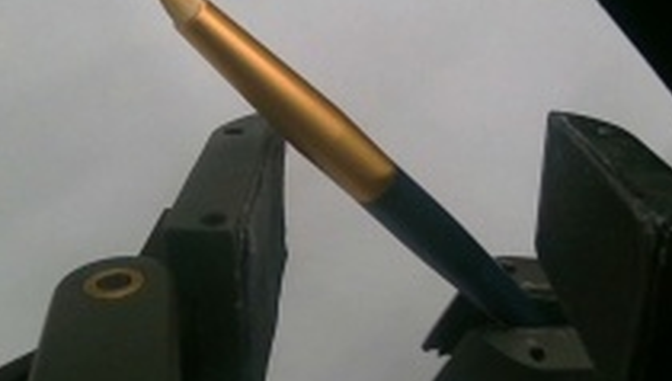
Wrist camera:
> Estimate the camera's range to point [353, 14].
300 millimetres.
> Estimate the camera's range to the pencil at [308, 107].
84 millimetres.
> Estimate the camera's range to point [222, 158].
91 millimetres.
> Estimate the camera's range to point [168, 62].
228 millimetres.
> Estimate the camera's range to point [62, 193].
188 millimetres.
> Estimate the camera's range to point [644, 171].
81 millimetres.
